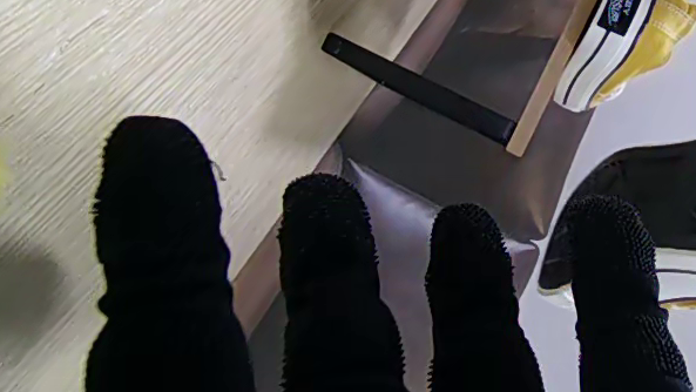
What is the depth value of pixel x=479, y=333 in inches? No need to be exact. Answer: Roughly 4 in
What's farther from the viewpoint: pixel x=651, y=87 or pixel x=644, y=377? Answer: Pixel x=651, y=87
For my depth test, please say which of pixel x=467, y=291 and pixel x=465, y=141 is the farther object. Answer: Pixel x=465, y=141
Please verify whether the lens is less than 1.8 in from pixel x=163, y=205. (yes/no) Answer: No
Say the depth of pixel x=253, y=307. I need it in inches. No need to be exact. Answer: Roughly 23 in
